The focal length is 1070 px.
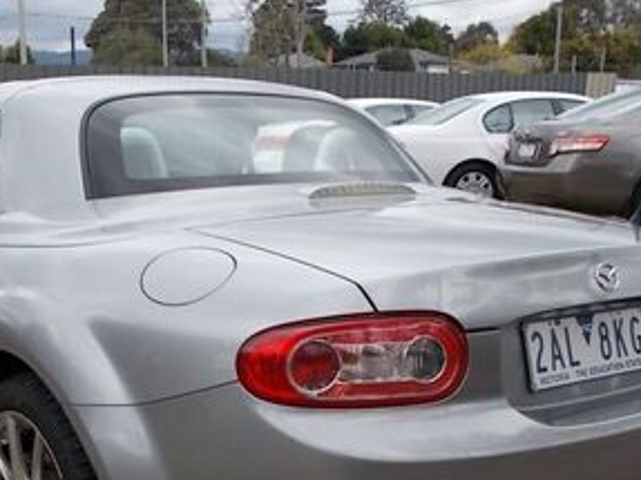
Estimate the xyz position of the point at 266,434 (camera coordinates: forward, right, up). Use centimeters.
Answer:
(195, -10, -36)

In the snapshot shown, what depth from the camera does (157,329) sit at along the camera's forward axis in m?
2.10

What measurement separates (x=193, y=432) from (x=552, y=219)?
43.9 inches

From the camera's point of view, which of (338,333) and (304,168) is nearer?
(338,333)

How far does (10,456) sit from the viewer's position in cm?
249

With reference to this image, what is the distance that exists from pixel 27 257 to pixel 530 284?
3.76 feet

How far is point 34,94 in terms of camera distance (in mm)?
3020

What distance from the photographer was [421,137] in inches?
431

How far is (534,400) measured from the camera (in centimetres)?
215

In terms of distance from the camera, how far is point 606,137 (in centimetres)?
941

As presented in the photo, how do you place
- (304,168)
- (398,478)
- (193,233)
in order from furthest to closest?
(304,168), (193,233), (398,478)

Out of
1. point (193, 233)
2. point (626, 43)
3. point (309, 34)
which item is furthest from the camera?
point (626, 43)

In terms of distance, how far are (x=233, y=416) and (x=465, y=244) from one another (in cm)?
64

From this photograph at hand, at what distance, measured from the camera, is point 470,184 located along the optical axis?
435 inches

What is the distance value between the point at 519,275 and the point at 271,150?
1126 mm

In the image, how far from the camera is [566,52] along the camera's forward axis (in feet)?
248

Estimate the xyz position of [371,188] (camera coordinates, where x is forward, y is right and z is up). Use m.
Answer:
(3.06, 0.14, 0.14)

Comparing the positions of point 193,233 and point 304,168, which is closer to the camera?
point 193,233

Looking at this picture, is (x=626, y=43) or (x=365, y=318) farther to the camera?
(x=626, y=43)

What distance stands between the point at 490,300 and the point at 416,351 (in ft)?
0.63

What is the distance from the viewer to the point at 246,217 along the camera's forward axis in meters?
2.55

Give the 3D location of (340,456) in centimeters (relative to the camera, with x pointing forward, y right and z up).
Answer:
(191, 4, -39)

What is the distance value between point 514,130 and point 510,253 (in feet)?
28.0
